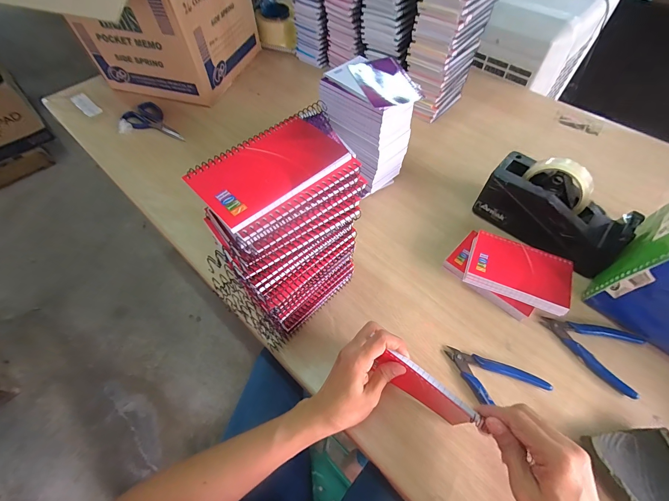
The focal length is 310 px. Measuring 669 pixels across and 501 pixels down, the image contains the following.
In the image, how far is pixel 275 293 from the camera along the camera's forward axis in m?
0.325

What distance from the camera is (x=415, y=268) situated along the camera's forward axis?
0.482 meters

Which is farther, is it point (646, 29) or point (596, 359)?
point (646, 29)

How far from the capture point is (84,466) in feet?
3.787

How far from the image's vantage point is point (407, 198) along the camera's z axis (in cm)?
57.0

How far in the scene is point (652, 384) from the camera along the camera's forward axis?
39.1 cm

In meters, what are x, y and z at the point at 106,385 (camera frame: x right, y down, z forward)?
(-0.984, 0.582, 1.316)

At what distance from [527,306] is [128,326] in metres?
1.620

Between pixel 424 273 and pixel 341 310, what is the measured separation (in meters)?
0.144

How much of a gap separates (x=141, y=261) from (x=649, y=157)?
1.969m

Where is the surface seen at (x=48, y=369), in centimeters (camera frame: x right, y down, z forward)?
(-136.8, 57.1, 145.8)

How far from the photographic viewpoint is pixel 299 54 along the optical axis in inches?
34.13

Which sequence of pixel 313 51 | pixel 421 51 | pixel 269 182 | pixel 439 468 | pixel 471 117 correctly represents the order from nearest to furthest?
pixel 269 182 < pixel 439 468 < pixel 421 51 < pixel 471 117 < pixel 313 51

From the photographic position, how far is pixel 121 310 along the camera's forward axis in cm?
147.1

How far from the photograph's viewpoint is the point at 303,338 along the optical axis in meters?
0.423

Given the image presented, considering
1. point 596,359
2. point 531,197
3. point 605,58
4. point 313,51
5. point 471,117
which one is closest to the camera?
point 596,359

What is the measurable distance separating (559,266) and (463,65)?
0.481m

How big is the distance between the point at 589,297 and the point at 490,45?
66.6cm

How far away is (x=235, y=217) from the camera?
0.239 meters

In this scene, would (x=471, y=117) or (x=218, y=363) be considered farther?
(x=218, y=363)

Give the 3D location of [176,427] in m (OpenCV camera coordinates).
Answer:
(-0.622, 0.697, 1.201)

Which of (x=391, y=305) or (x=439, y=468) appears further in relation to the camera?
(x=391, y=305)

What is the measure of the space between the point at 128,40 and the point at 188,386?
1199 mm
